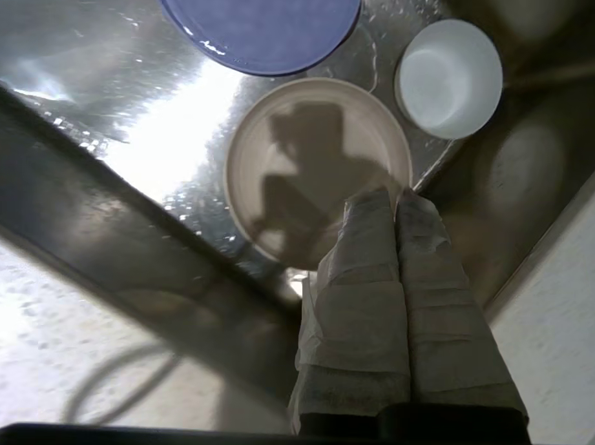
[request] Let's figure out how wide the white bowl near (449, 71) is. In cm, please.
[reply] 11.7 cm
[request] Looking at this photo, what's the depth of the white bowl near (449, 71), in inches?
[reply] 18.5 in
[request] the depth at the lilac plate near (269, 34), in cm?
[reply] 40.2 cm
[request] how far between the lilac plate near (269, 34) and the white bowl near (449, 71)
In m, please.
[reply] 0.204 m
